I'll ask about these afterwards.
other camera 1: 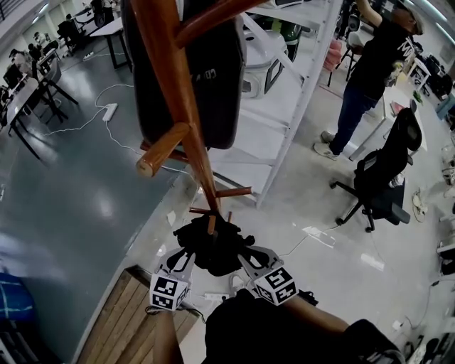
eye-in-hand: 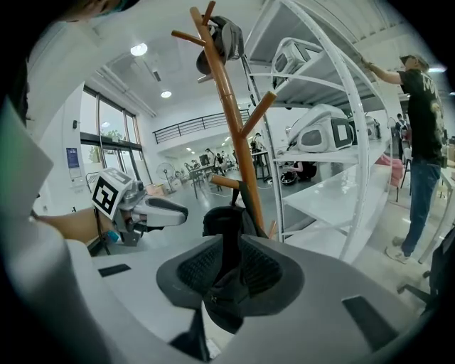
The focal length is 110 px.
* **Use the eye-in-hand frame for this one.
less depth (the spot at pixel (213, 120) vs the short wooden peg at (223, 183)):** The short wooden peg at (223, 183).
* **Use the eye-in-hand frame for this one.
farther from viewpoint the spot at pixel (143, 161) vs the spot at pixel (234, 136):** The spot at pixel (143, 161).
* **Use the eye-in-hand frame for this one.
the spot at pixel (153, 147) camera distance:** 4.63 meters.
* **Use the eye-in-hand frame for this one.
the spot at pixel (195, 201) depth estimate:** 2.65 meters.
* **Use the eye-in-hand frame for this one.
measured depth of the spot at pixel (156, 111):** 4.40 meters.
